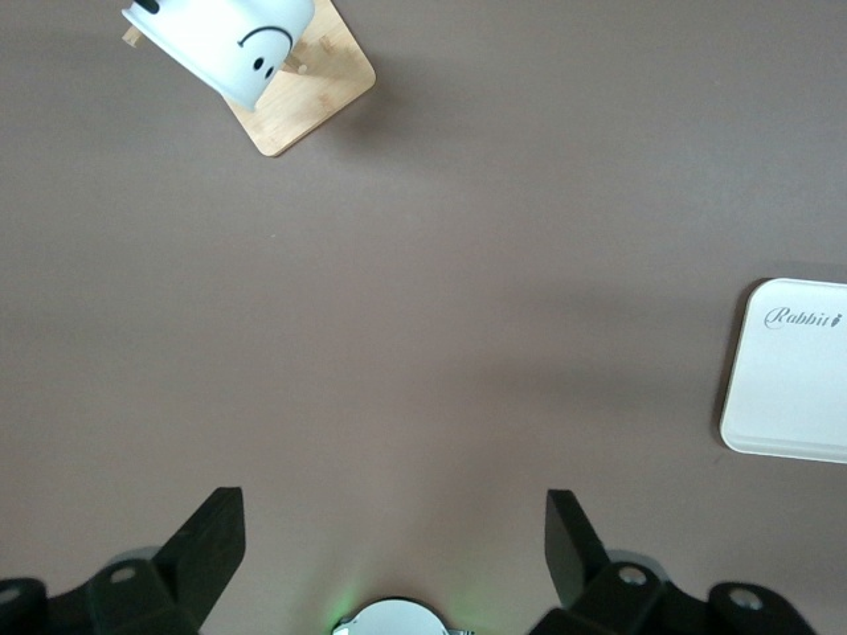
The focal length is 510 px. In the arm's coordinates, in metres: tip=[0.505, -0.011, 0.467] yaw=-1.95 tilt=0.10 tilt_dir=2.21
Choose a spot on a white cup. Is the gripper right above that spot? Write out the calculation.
White cup: pixel (233, 42)
Going straight down, the gripper lands at: (440, 306)
Offset right in the picture ~ -0.116 m
Offset up in the picture ~ 0.208 m
Picture right, in the arm's axes = (cos(yaw), sin(yaw)) = (cos(-1.95), sin(-1.95)) = (-0.370, -0.929)
Picture up, in the arm's axes = (-sin(yaw), cos(yaw)) = (0.929, -0.370)
Move = offset right * picture right + offset up * picture up = -0.116 * (-0.370, -0.929) + 0.208 * (0.929, -0.370) = (0.236, 0.031) m
Target = tip + move = (0.505, -0.011) + (0.236, 0.031) = (0.741, 0.020) m
Distance to move = sqrt(0.236**2 + 0.031**2) = 0.238 m
Lined up (within 0.02 m)? 0.238 >= 0.02, so no
